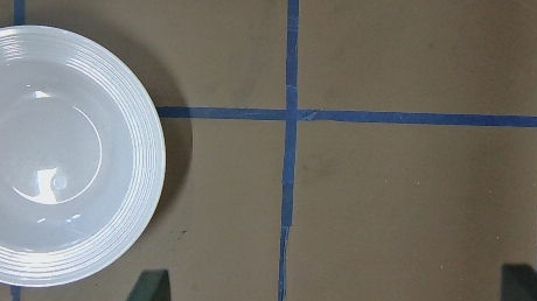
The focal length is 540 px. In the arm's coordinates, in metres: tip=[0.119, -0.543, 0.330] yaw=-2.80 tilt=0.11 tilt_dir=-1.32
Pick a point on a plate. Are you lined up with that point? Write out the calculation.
Plate: at (36, 155)
Where the gripper would land: (304, 151)
Gap right in the picture ≈ -0.240 m
Gap up in the picture ≈ 0.003 m
Picture right, in the arm's axes = (cos(yaw), sin(yaw)) = (cos(-2.80), sin(-2.80)) = (-0.942, -0.335)
Picture up, in the arm's axes = (-sin(yaw), cos(yaw)) = (0.335, -0.942)
Move = gap right × picture right + gap up × picture up = -0.240 × (-0.942, -0.335) + 0.003 × (0.335, -0.942) = (0.227, 0.078) m
Target = tip + move = (0.119, -0.543) + (0.227, 0.078) = (0.346, -0.465) m
Length of the move = √(0.227² + 0.078²) = 0.240 m
Lined up (within 0.02 m)? 0.240 ≥ 0.02, so no
